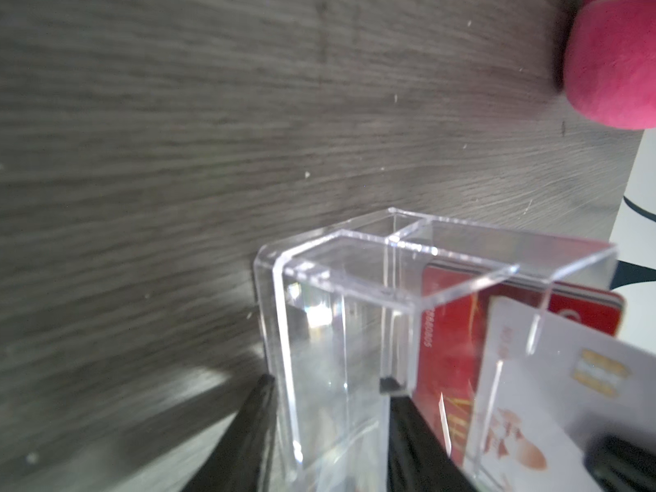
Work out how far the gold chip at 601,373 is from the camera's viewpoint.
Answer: about 7.5 cm
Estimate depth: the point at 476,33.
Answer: about 11.8 cm
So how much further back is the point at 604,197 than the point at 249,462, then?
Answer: about 29.3 cm
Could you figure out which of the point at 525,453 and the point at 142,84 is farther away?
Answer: the point at 525,453
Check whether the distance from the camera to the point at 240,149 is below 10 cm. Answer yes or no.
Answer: yes
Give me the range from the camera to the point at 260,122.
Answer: about 7.5 cm
